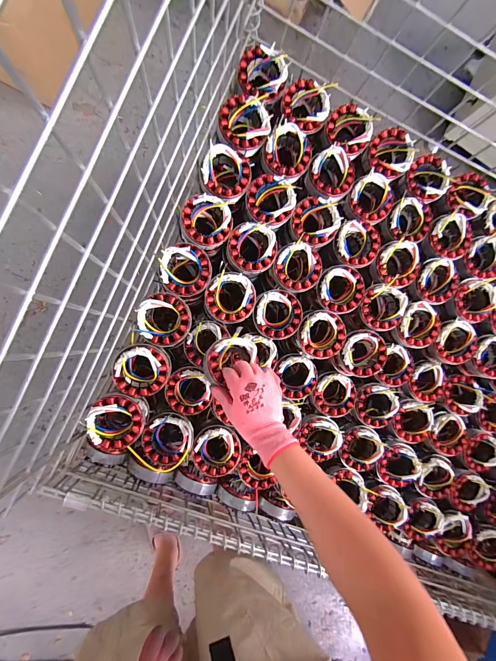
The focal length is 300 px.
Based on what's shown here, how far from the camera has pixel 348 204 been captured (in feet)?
1.88

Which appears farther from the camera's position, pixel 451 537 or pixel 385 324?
pixel 451 537

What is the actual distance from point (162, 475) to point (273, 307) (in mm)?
382

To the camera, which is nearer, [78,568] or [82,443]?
[82,443]

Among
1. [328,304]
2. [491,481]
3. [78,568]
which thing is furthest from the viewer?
[78,568]

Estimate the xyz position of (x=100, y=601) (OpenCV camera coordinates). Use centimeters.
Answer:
(-44.6, 81.8, 87.6)

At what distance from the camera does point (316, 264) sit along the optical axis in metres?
0.54

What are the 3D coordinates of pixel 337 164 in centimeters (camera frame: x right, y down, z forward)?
(16.4, -30.5, 55.5)

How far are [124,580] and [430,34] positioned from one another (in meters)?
1.41

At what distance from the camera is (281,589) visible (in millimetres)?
652

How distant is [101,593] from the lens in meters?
0.88

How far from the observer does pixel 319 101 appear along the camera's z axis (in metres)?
0.55

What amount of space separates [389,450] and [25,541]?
104.0 cm

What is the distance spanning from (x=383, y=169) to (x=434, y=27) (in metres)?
0.19

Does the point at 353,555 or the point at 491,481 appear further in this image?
the point at 491,481

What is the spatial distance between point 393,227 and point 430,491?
539 millimetres

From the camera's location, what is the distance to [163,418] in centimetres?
51.9

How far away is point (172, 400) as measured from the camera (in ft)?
1.75

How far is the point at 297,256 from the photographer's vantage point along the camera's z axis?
0.57m

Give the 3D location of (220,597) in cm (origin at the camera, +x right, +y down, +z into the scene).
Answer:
(-5.3, 51.3, 56.3)

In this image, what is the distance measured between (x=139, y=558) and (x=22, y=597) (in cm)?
33.7

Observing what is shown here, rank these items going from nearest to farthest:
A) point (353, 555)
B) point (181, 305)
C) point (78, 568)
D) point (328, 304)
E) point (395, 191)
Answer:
1. point (353, 555)
2. point (181, 305)
3. point (328, 304)
4. point (395, 191)
5. point (78, 568)

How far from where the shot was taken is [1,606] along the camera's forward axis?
0.83 meters
